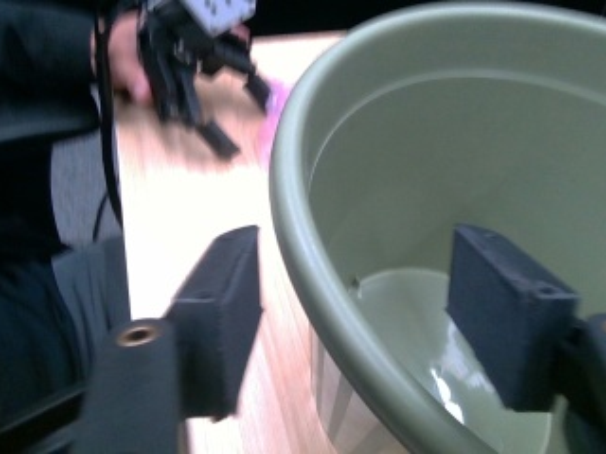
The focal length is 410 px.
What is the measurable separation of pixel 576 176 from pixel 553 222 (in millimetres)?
25

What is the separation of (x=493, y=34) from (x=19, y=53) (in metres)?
0.422

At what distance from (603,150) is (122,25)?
38.0 centimetres

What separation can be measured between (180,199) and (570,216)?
0.905 ft

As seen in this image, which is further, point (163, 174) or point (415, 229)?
point (163, 174)

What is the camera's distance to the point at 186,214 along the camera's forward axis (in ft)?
1.099

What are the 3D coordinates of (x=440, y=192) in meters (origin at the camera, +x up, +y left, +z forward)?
(0.019, -0.074, 0.217)

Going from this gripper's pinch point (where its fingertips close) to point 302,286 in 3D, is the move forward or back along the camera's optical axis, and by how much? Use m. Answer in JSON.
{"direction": "back", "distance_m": 0.022}

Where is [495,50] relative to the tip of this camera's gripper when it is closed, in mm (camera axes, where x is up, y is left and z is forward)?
(86, -71, 67)

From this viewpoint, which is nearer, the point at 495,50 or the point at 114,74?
the point at 495,50

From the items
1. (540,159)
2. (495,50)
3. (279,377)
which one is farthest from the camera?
(279,377)

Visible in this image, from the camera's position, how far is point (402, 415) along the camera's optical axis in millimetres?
71

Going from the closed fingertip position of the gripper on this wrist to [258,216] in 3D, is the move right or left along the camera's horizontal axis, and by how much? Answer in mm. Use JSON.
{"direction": "left", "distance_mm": 50}

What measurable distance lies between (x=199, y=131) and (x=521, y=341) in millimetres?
334

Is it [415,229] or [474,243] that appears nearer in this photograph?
[474,243]

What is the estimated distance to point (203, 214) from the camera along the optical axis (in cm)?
33.6

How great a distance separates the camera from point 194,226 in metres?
0.329

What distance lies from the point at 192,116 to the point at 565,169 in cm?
28.0

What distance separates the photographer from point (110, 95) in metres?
0.396

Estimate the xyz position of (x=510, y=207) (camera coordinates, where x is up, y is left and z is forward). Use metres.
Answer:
(0.011, -0.110, 0.213)

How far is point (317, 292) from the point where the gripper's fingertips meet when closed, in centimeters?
2.9

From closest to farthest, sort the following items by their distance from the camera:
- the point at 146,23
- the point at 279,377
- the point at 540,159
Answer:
the point at 540,159 < the point at 279,377 < the point at 146,23

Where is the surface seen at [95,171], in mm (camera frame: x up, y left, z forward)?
(167, 618, 1258)

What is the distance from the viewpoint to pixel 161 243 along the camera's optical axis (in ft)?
1.044

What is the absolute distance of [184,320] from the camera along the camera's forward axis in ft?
0.231

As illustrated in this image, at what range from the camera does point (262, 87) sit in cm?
40.3

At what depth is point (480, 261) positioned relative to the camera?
84 mm
